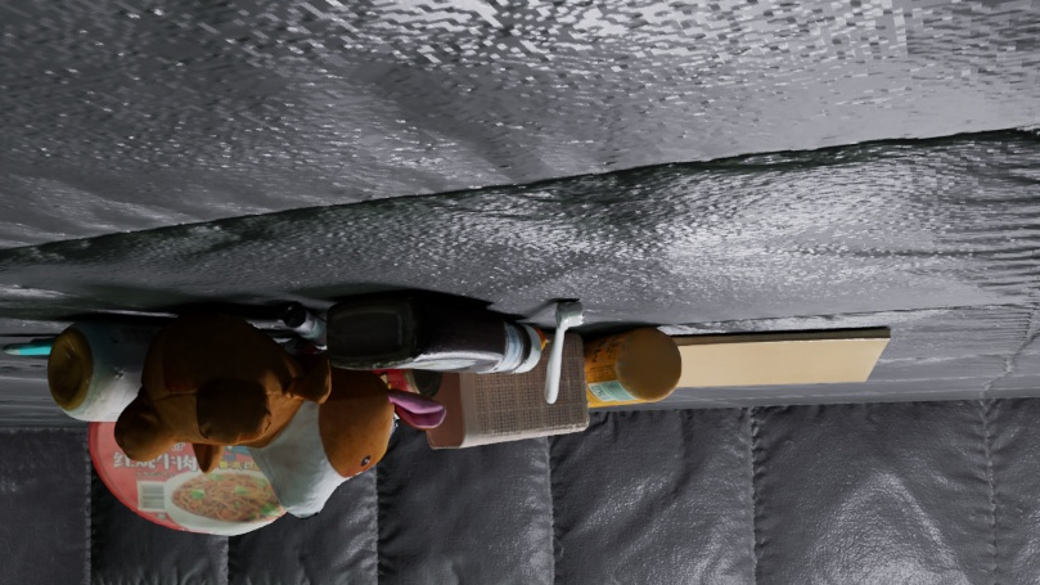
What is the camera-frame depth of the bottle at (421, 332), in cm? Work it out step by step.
Opposite edges: (324, 329), (543, 338)
True size across the view ≈ 14.2 cm
Size in the image = √((543 − 324)² + (338 − 329)²) = 219 px
Focal length ≈ 1180 px
Distance from the camera = focal length × true size ÷ size in the image = 1180 × 14.2 ÷ 219 = 76.5 cm
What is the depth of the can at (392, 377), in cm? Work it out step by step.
Opposite edges: (276, 339), (441, 381)
True size across the view ≈ 13.2 cm
Size in the image = √((441 − 276)² + (381 − 339)²) = 170 px
Distance from the camera = focal length × true size ÷ size in the image = 1180 × 13.2 ÷ 170 = 91.6 cm
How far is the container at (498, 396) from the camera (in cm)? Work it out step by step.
Opposite edges: (426, 433), (589, 411)
True size across the view ≈ 13.1 cm
Size in the image = √((589 − 426)² + (433 − 411)²) = 164 px
Distance from the camera = focal length × true size ÷ size in the image = 1180 × 13.1 ÷ 164 = 94.3 cm
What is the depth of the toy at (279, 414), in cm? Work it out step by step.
Opposite edges: (170, 321), (436, 425)
True size across the view ≈ 18.8 cm
Size in the image = √((436 − 170)² + (425 − 321)²) = 286 px
Distance from the camera = focal length × true size ÷ size in the image = 1180 × 18.8 ÷ 286 = 77.6 cm
